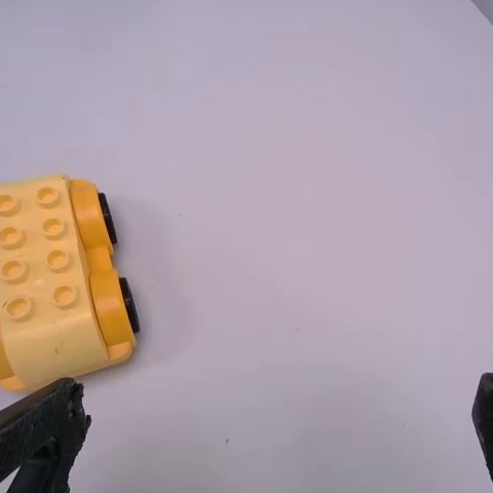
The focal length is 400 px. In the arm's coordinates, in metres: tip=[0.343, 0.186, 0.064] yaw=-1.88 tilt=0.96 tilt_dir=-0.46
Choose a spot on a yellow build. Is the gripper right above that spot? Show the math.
Yellow build: pixel (57, 317)
Spot straight below the gripper: (234, 432)
Error right in the picture: about -0.072 m
Error up in the picture: about 0.036 m
Picture right, in the arm's axes = (cos(yaw), sin(yaw)) = (cos(-1.88), sin(-1.88)) = (-0.304, -0.953)
Picture up, in the arm's axes = (-sin(yaw), cos(yaw)) = (0.953, -0.304)
Move = error right * picture right + error up * picture up = -0.072 * (-0.304, -0.953) + 0.036 * (0.953, -0.304) = (0.056, 0.058) m
New position = tip + move = (0.343, 0.186) + (0.056, 0.058) = (0.399, 0.244) m
Length of the move = sqrt(0.056^2 + 0.058^2) = 0.081 m
Lined up (within 0.02 m)? 0.081 >= 0.02, so no
